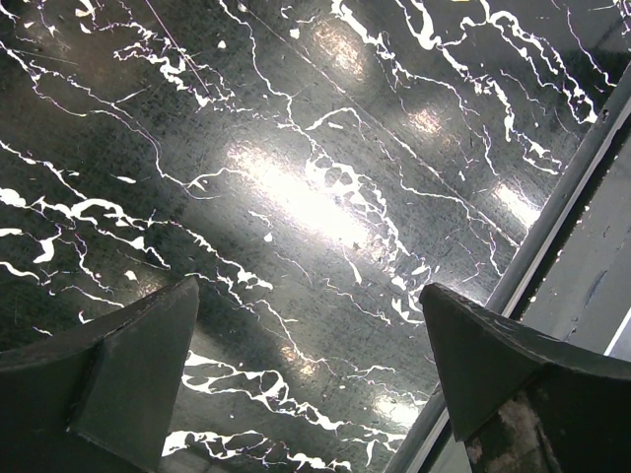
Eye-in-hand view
The spot at [458, 259] has a depth from the camera of 32.0 centimeters.
From where the picture was taken, the spot at [171, 54] is about 23.1 centimeters away.
Between the spot at [407, 273] and the spot at [162, 382], the one closer to the camera is the spot at [162, 382].
The straight-line distance between the spot at [229, 289] and the spot at [407, 273] is 13.9 centimeters.
The spot at [485, 155] appears at a camera distance of 31.4 centimeters.
In this image, the depth of the spot at [229, 289] is roughly 26.2 centimeters.
